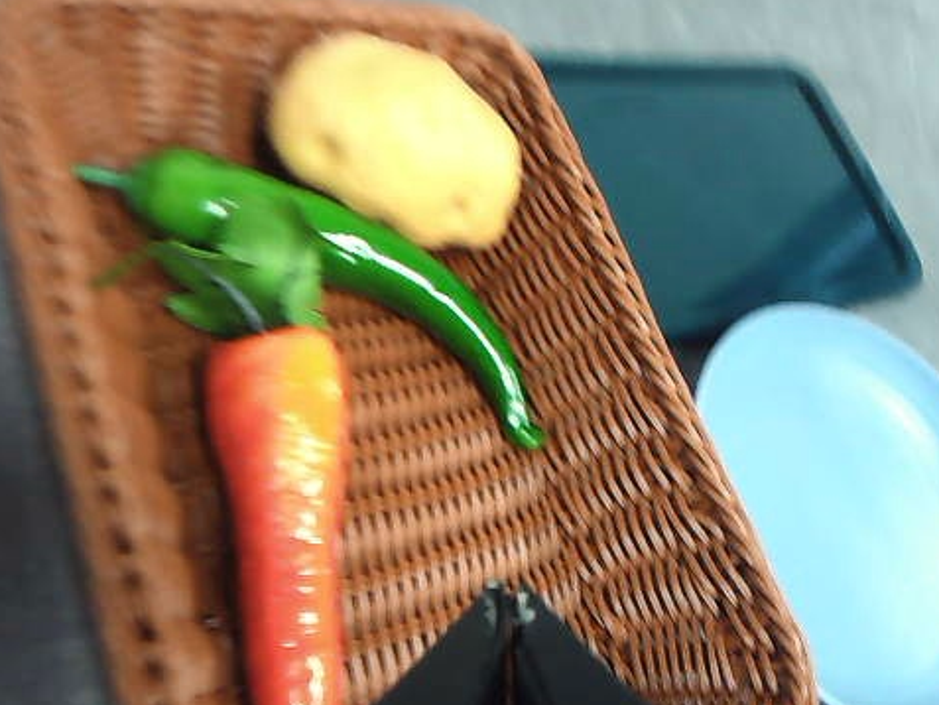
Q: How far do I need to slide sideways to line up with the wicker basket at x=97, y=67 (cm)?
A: 13.1 centimetres to the left
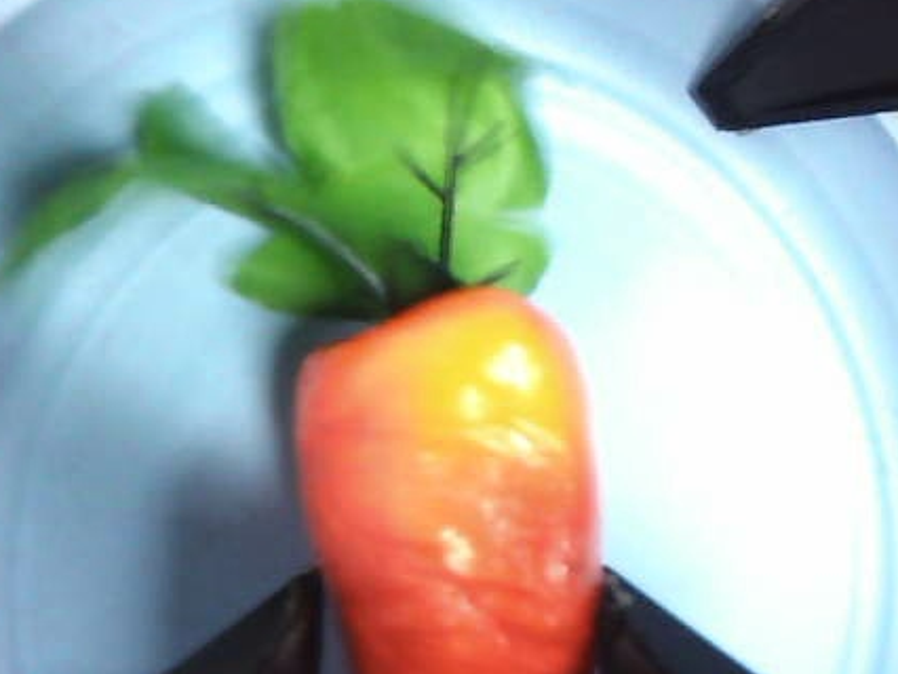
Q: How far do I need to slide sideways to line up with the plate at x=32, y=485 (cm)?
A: 6.6 centimetres to the left
